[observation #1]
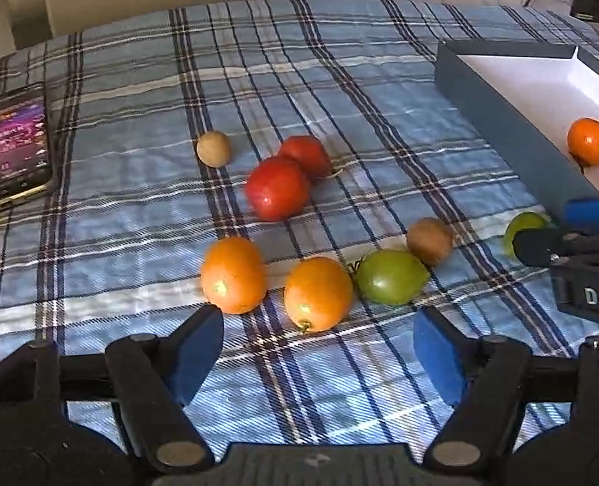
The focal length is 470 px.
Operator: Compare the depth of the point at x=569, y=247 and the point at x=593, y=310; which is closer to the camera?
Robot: The point at x=593, y=310.
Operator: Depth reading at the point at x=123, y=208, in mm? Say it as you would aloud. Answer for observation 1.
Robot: Two hundred sixty-five millimetres.
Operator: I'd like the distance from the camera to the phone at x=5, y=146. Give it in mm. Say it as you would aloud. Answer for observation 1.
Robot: Two hundred ninety-seven millimetres.
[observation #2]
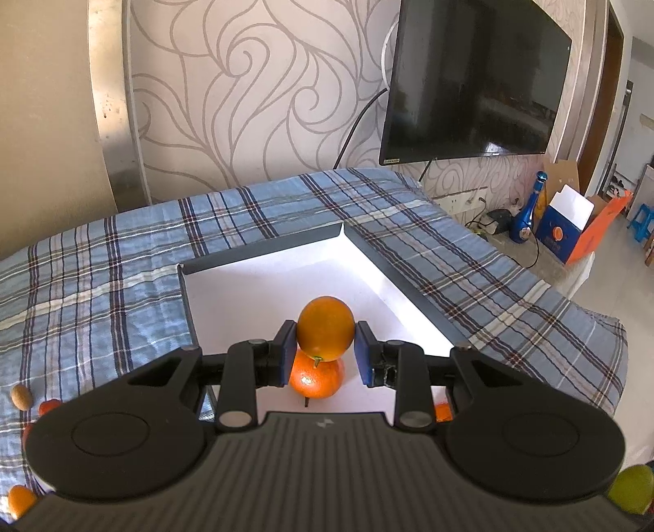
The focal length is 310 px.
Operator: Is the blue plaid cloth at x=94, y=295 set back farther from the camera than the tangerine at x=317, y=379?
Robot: Yes.
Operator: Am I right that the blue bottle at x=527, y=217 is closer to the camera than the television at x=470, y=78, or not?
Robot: No.
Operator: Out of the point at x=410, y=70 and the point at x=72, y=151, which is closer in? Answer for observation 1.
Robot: The point at x=72, y=151.
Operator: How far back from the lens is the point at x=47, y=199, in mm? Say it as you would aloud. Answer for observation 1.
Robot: Two hundred sixty-nine millimetres.
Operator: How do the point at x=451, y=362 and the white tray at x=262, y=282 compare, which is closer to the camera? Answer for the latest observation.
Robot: The point at x=451, y=362.
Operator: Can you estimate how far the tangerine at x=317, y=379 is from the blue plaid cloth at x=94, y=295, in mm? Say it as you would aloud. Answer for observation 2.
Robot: Two hundred fifty-four millimetres.
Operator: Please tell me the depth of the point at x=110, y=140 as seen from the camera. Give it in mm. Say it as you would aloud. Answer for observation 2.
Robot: Three hundred thirty-six millimetres.
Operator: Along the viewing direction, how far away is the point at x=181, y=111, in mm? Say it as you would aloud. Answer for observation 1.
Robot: Three hundred thirty-seven millimetres.
